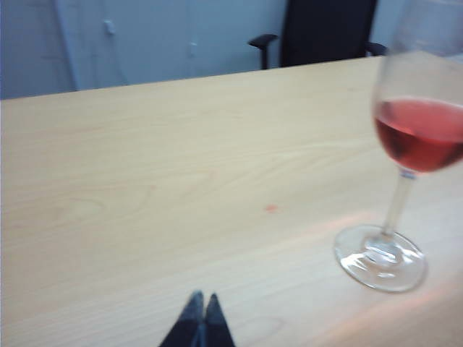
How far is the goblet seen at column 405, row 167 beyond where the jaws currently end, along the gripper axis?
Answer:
127 mm more.
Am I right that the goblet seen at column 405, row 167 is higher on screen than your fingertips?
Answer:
Yes.
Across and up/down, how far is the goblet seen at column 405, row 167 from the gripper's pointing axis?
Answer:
It's 117 mm right and 21 mm down.
